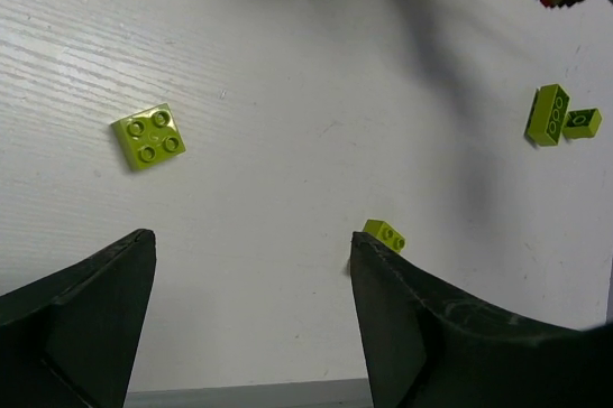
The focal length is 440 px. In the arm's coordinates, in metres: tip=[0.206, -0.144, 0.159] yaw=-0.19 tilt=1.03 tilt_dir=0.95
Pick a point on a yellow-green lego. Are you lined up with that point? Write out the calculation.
Yellow-green lego: at (148, 136)
Where the gripper would land if lowered vertically: (125, 220)
Error right in the image ≈ 0.008 m
Error up in the image ≈ 0.050 m
Image right, in the arm's axes = (cos(yaw), sin(yaw)) = (cos(-0.19), sin(-0.19)) = (0.982, -0.189)
Image up, in the arm's axes = (-sin(yaw), cos(yaw)) = (0.189, 0.982)
Move = error right × image right + error up × image up = 0.008 × (0.982, -0.189) + 0.050 × (0.189, 0.982) = (0.017, 0.048) m
Target = tip + move = (0.206, -0.144) + (0.017, 0.048) = (0.223, -0.096) m
Distance to move = √(0.017² + 0.048²) = 0.051 m
Lined up (within 0.02 m)? 0.051 ≥ 0.02, so no
